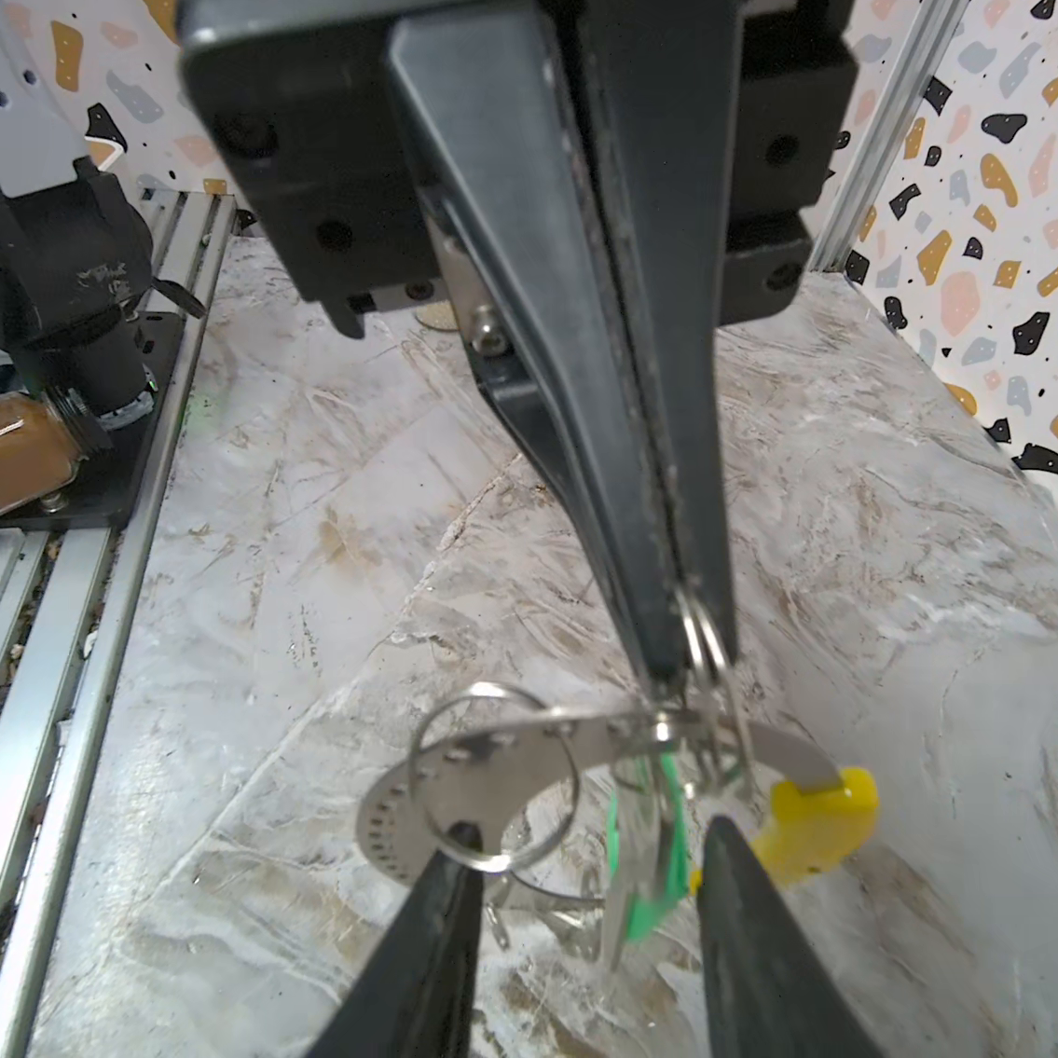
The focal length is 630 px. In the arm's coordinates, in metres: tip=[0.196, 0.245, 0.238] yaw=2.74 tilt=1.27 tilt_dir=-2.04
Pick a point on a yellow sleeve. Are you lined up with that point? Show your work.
Yellow sleeve: pixel (826, 812)
Spot straight below the gripper: (584, 849)
Gap right in the image ≈ 0.038 m
Gap up in the image ≈ 0.005 m
Image right, in the arm's axes = (cos(yaw), sin(yaw)) = (cos(2.74), sin(2.74)) = (-0.920, 0.391)
Image up, in the arm's axes = (-sin(yaw), cos(yaw)) = (-0.391, -0.920)
Move = gap right × image right + gap up × image up = 0.038 × (-0.920, 0.391) + 0.005 × (-0.391, -0.920) = (-0.037, 0.010) m
Goal = tip + move = (0.196, 0.245) + (-0.037, 0.010) = (0.159, 0.255) m
Distance to move = √((-0.037)² + 0.010²) = 0.038 m
Lined up (within 0.02 m)? 0.038 ≥ 0.02, so no
